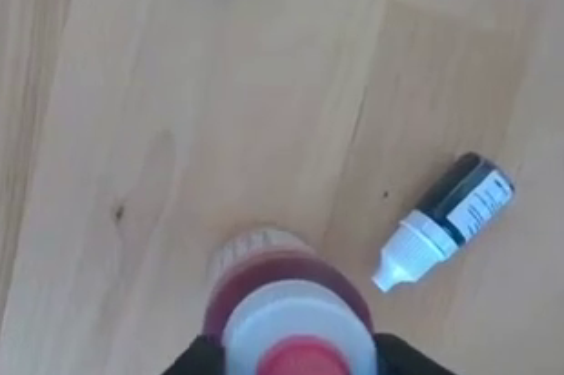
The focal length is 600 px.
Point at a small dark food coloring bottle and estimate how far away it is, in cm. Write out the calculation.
Location: (473, 192)
Opposite edges: (377, 287), (496, 168)
Size in pixels = √((496 - 377)² + (287 - 168)²) = 168 px
Physical size ≈ 4.8 cm
Distance from the camera = focal length · physical size / size in pixels = 600 · 4.8 / 168 = 17.1 cm
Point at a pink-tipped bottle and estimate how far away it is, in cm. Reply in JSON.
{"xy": [288, 314], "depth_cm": 9.5}
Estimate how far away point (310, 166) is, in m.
0.18
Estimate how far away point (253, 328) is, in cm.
9.5
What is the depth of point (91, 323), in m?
0.19
